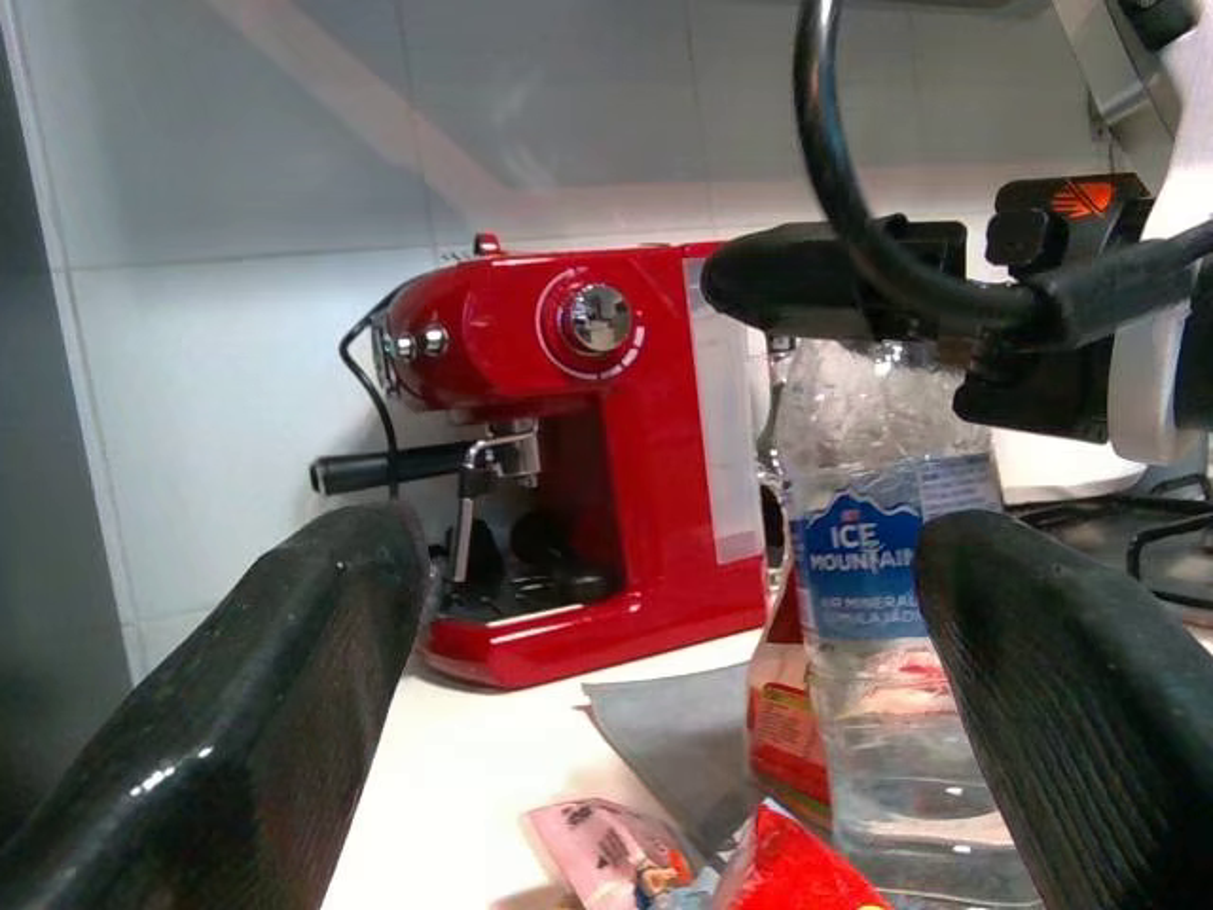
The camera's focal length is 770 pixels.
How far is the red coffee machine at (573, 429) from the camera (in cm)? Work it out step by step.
Physical span ≈ 26.7 cm
Edge pixels: (545, 254), (612, 662)
Span in the image = √((612 - 545)² + (662 - 254)²) = 413 px
Depth = focal length × physical span / span in the image = 770 × 26.7 / 413 = 49.8 cm
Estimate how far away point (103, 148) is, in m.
0.577
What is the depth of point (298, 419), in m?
0.634
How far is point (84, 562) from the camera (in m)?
0.508
